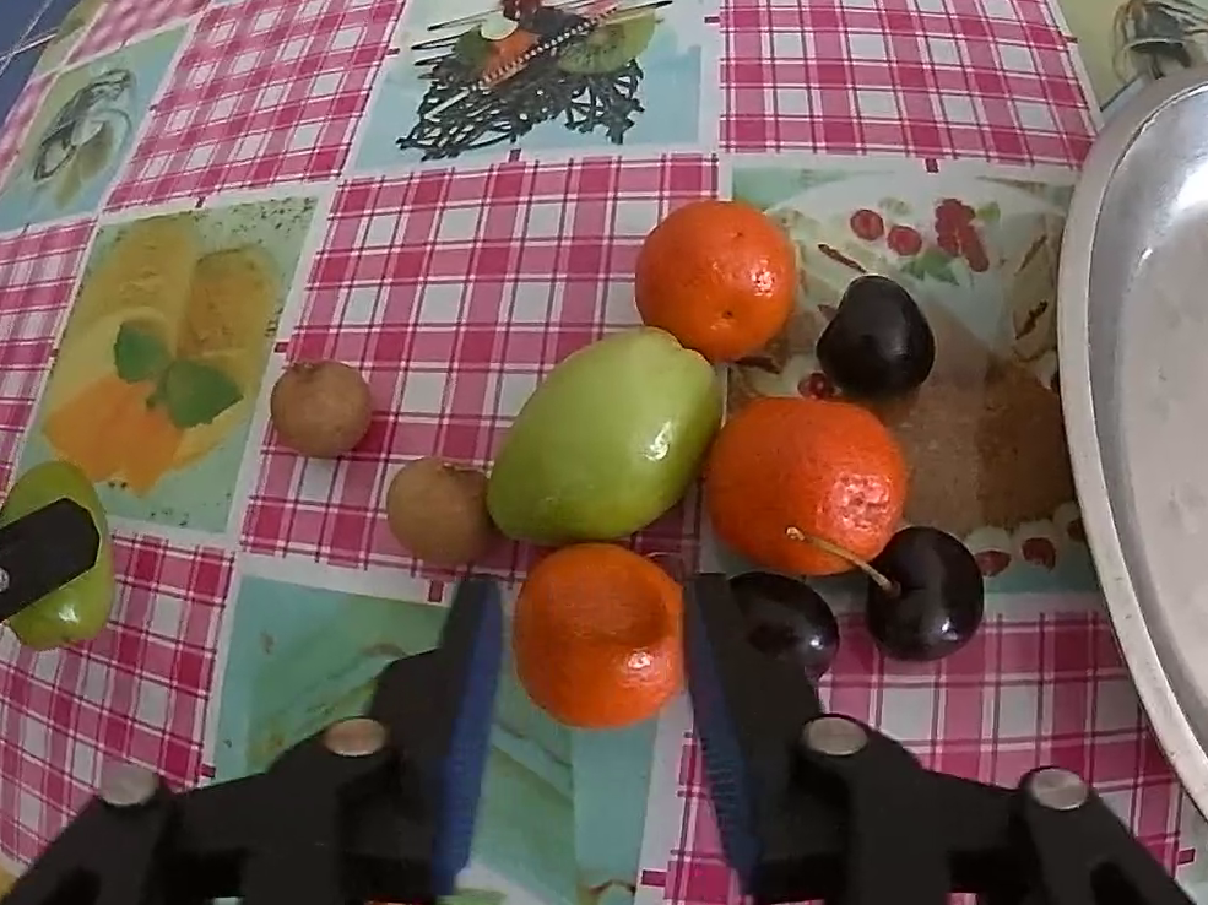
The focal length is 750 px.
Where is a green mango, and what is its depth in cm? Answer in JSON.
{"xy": [605, 443], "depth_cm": 14.5}
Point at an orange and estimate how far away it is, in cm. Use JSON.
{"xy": [714, 266], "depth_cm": 15.6}
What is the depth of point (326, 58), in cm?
26.5
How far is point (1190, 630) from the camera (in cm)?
13.0
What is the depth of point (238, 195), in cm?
24.4
